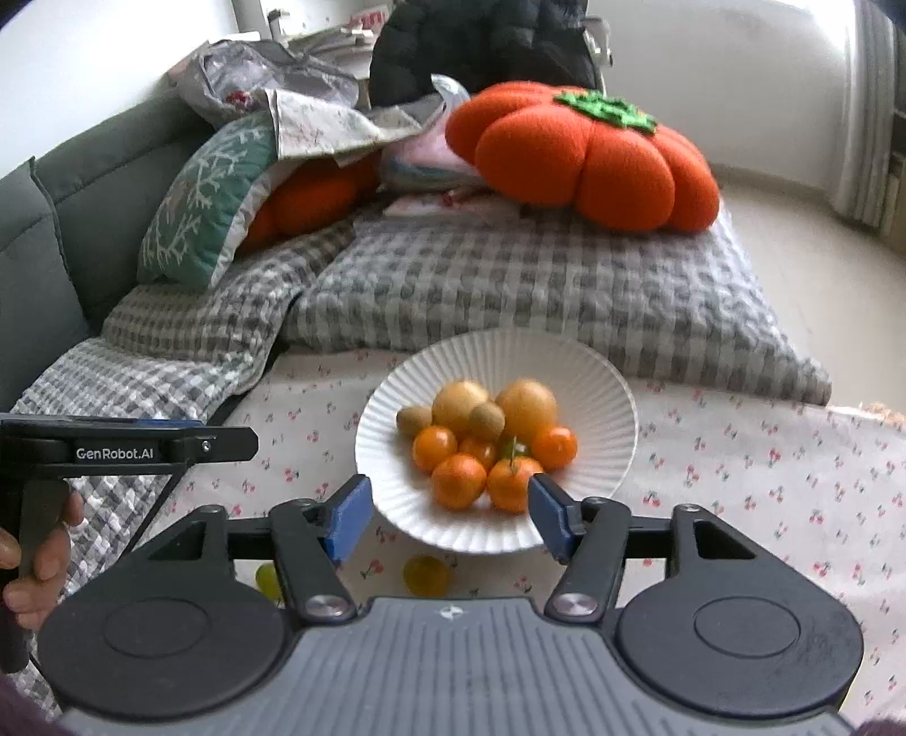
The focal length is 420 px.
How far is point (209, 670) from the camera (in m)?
0.038
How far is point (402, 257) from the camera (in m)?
0.463
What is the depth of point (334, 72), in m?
0.813
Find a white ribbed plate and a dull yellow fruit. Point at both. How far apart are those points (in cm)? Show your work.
White ribbed plate: at (593, 394), depth ≈ 32.0 cm
Dull yellow fruit: at (451, 407), depth ≈ 32.3 cm
Gap across the image ≈ 11.2 cm
Depth gap = 32.3 - 32.0 = 0.3 cm
Straight-line distance = √(gap across the image² + depth gap²) = √(11.2² + 0.3²) = 11.2 cm
